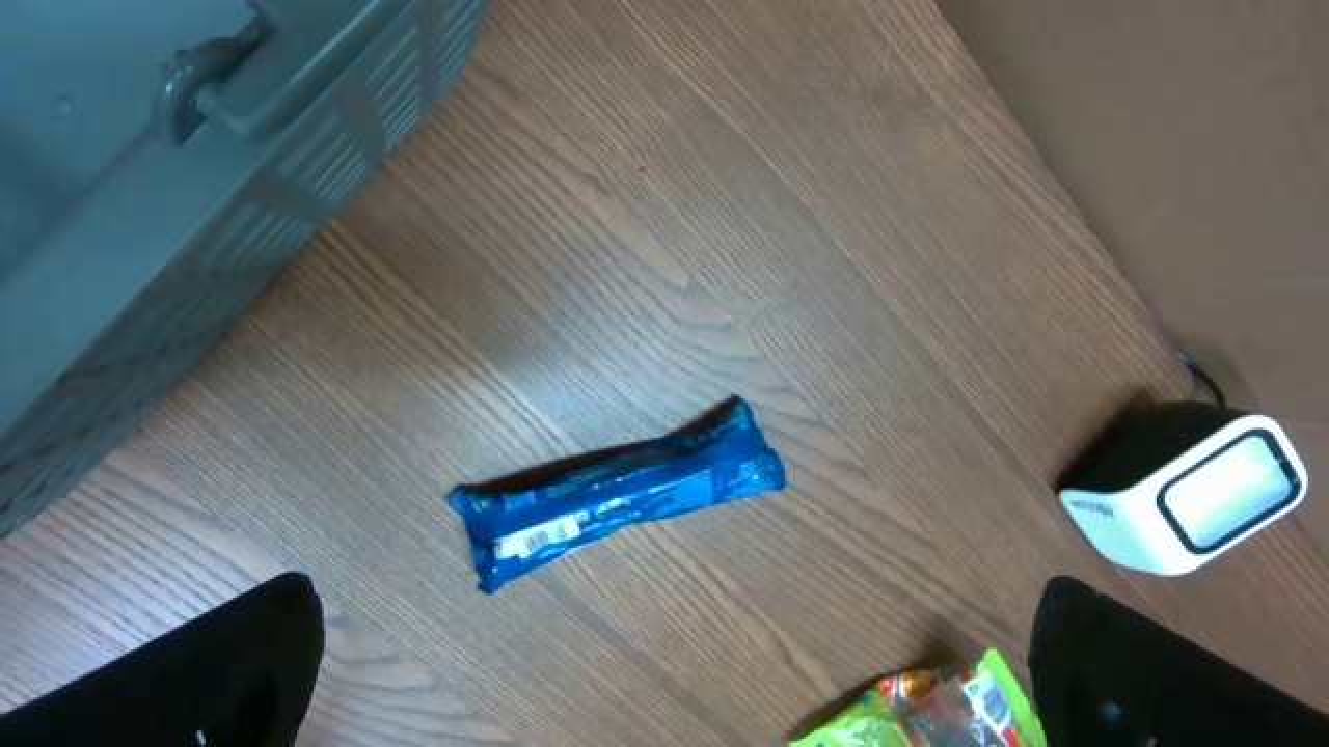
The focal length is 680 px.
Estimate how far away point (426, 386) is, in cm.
38.5
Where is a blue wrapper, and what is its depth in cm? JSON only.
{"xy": [680, 474], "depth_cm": 39.9}
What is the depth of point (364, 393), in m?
0.376
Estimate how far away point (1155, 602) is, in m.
0.561
